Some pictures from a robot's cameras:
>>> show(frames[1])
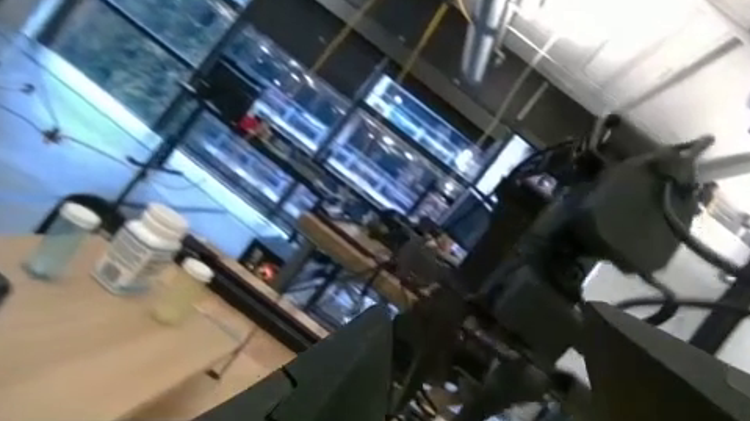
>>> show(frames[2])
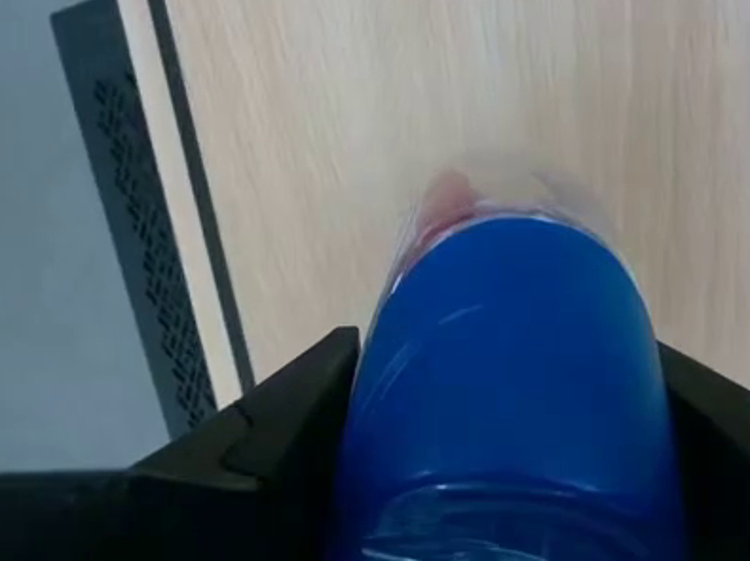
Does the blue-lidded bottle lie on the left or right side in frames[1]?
Left.
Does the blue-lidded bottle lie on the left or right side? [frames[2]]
Right.
